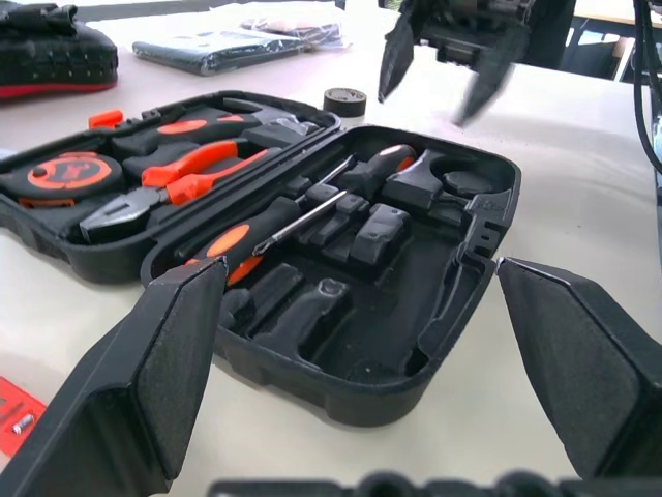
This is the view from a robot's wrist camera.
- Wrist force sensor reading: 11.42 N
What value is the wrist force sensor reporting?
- The wrist force sensor reports 11.42 N.
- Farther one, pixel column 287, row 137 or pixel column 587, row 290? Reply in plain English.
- The more distant is pixel column 287, row 137.
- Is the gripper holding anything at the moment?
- No, its jaws are open with nothing gripped between them.
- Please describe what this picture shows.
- An open black case holding orange and black hand tools lies on a pale table, with dark gripper jaws in the foreground and another dark gripper-like device at the top.
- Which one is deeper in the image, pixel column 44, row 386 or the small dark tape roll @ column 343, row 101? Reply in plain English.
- The small dark tape roll @ column 343, row 101, it's more distant.
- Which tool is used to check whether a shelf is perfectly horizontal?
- A spirit level
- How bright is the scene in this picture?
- The scene is brightly lit, with the pale table looking almost white in places.
